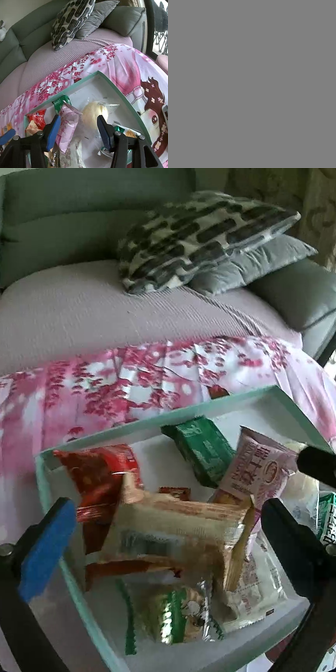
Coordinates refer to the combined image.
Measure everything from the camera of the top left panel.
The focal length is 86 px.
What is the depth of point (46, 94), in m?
0.297
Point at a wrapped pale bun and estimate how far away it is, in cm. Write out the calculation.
Location: (94, 114)
Endpoints: (84, 124), (103, 105)
Size in pixels = sqrt((103 - 84)**2 + (124 - 105)**2) = 27 px
Real size ~ 5.1 cm
Distance from the camera = focal length * real size / size in pixels = 86 * 5.1 / 27 = 16.2 cm
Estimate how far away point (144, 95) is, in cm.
16.8
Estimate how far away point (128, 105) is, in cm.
15.8
